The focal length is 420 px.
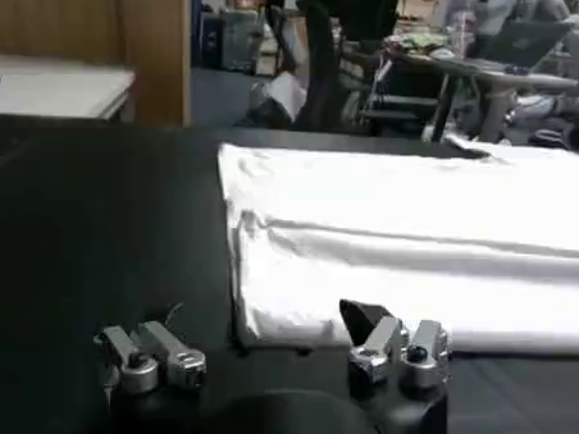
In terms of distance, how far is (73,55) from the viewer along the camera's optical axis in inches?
48.59

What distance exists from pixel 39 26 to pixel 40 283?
124.3 cm

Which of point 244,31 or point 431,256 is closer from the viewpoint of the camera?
point 431,256

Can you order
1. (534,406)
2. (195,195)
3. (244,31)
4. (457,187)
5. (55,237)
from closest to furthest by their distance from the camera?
(534,406)
(55,237)
(195,195)
(457,187)
(244,31)

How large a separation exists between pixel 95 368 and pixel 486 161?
0.546 m

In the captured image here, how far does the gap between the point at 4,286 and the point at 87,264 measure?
0.053m

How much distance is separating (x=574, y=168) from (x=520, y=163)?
62 mm

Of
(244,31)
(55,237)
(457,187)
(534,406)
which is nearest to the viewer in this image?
(534,406)

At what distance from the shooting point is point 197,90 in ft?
15.553

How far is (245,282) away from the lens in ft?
0.923

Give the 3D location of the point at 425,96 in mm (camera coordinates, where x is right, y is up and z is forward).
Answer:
(1264, 1132, 4098)

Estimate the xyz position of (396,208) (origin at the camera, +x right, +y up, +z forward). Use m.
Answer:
(0.102, 0.009, 0.422)

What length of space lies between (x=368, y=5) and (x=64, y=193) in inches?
88.82

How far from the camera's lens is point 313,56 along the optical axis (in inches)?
67.56

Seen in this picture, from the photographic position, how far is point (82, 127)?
541 millimetres

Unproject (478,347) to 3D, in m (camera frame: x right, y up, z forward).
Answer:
(0.111, -0.077, 0.264)

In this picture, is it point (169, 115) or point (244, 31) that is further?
point (244, 31)

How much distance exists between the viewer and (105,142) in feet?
1.636

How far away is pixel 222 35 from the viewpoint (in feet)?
18.739

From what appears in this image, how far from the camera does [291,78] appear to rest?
3563 mm

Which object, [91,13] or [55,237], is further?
[91,13]

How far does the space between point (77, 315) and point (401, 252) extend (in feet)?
0.733

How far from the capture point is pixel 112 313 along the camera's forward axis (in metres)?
0.246
